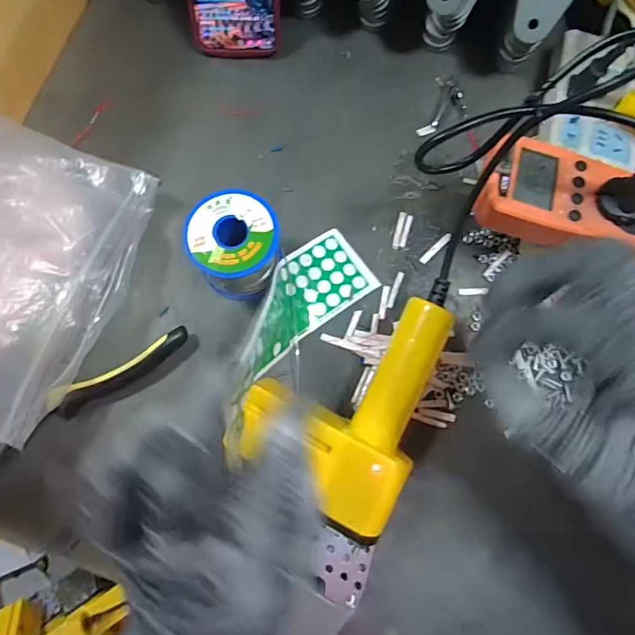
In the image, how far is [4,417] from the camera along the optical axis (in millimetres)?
301

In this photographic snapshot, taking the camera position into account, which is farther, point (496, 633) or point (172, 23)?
point (172, 23)

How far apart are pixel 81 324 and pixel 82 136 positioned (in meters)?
0.190

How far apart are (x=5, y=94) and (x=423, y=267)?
38.2 cm

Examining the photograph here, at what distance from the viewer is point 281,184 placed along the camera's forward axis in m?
0.388

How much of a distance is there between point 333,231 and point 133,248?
163 mm

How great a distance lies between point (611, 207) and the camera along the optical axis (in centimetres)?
30.7

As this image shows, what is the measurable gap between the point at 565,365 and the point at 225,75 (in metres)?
0.385

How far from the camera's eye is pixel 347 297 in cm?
36.9

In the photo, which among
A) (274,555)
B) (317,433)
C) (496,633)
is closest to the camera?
(274,555)

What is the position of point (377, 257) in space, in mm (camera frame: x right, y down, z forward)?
(50, -52, 379)

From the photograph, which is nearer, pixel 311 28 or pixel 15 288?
pixel 15 288

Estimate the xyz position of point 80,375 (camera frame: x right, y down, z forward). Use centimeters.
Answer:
(-17.0, 3.8, 33.4)

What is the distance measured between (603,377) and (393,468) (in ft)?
0.493

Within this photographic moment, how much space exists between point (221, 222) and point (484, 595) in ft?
1.013

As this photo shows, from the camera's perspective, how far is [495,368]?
205 millimetres

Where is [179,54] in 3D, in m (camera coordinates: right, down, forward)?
(-0.136, -0.260, 0.418)

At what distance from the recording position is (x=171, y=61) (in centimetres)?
41.8

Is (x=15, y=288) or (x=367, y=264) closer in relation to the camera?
(x=15, y=288)

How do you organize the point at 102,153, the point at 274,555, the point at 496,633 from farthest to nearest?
the point at 102,153 → the point at 496,633 → the point at 274,555

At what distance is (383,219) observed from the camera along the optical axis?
0.386 m

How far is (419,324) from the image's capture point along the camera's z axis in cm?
30.2

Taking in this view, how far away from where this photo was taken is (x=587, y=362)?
18.1 cm
